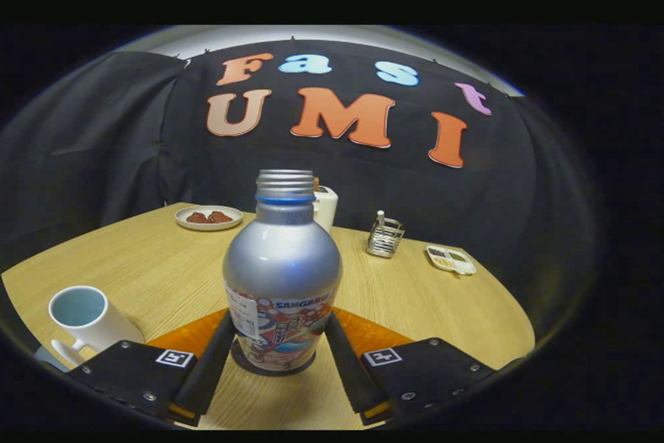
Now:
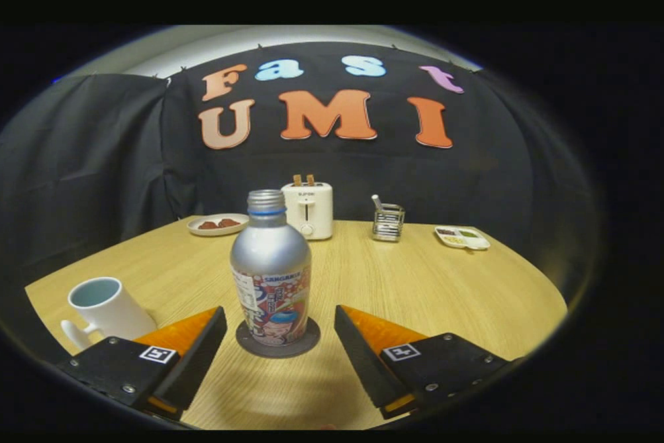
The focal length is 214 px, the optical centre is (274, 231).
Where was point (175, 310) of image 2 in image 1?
[162, 319]
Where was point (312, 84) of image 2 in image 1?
[337, 83]
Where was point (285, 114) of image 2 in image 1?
[301, 110]
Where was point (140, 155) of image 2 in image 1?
[136, 133]
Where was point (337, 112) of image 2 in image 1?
[356, 115]
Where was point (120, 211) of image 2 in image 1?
[106, 191]
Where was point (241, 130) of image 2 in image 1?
[250, 120]
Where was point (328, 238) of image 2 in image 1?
hidden
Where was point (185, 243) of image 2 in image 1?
[171, 236]
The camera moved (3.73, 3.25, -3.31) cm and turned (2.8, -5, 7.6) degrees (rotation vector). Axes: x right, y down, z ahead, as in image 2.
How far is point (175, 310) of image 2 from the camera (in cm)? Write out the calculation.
Same point in image 1: (162, 319)
Lens distortion: too large to triangulate
Depth ≈ 27.8 cm
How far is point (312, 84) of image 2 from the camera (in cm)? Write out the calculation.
Same point in image 1: (337, 83)
Lens distortion: too large to triangulate
Depth ≈ 65.8 cm
